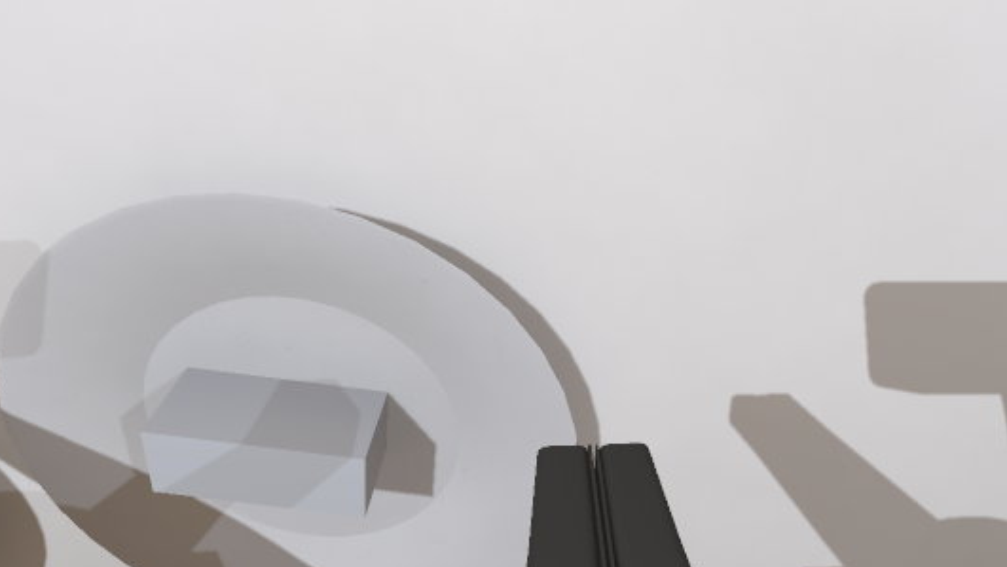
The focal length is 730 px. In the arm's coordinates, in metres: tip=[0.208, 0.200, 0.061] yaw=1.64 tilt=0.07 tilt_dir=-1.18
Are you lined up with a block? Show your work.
Block: at (268, 442)
Where the gripper would land: (585, 199)
Gap right in the image ≈ -0.116 m
Gap up in the image ≈ -0.078 m
Image right, in the arm's axes = (cos(yaw), sin(yaw)) = (cos(1.64), sin(1.64)) = (-0.069, 0.998)
Image up, in the arm's axes = (-sin(yaw), cos(yaw)) = (-0.998, -0.069)
Move = gap right · image right + gap up · image up = -0.116 · (-0.069, 0.998) + (-0.078) · (-0.998, -0.069) = (0.086, -0.110) m
New position = tip + move = (0.208, 0.200) + (0.086, -0.110) = (0.294, 0.090) m
Length of the move = √(0.086² + (-0.110)²) = 0.140 m
Lined up (within 0.02 m)? 0.140 ≥ 0.02, so no
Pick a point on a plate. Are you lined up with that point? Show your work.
Plate: at (292, 325)
Where the gripper would land: (585, 199)
Gap right in the image ≈ -0.113 m
Gap up in the image ≈ -0.050 m
Image right, in the arm's axes = (cos(yaw), sin(yaw)) = (cos(1.64), sin(1.64)) = (-0.069, 0.998)
Image up, in the arm's axes = (-sin(yaw), cos(yaw)) = (-0.998, -0.069)
Move = gap right · image right + gap up · image up = -0.113 · (-0.069, 0.998) + (-0.050) · (-0.998, -0.069) = (0.058, -0.109) m
New position = tip + move = (0.208, 0.200) + (0.058, -0.109) = (0.266, 0.091) m
Length of the move = √(0.058² + (-0.109)²) = 0.123 m
Lined up (within 0.02 m)? 0.123 ≥ 0.02, so no
